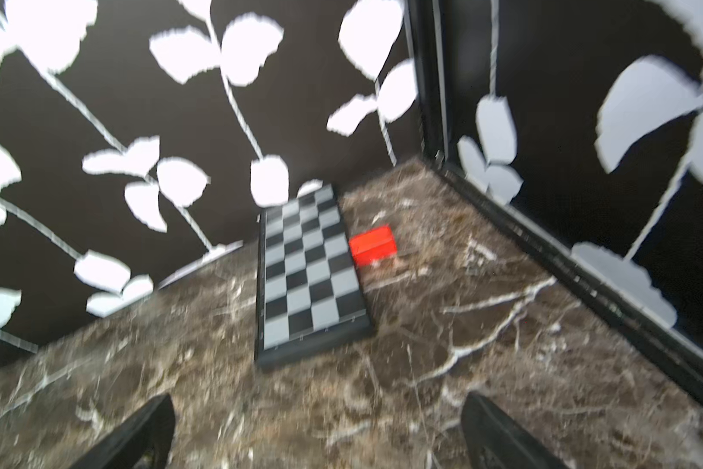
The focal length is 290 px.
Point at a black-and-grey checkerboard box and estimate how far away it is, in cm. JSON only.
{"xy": [313, 316], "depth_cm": 35.1}
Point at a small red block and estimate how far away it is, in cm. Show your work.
Position in the image: (370, 246)
Opposite edges: (352, 253), (393, 238)
Span in pixels = sqrt((393 - 352)^2 + (253 - 238)^2) = 44 px
Real span: about 5.7 cm
Depth = focal length * real span / span in pixels = 290 * 5.7 / 44 = 37.6 cm
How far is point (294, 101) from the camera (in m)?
0.464
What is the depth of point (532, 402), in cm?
24.7
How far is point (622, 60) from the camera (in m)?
0.233
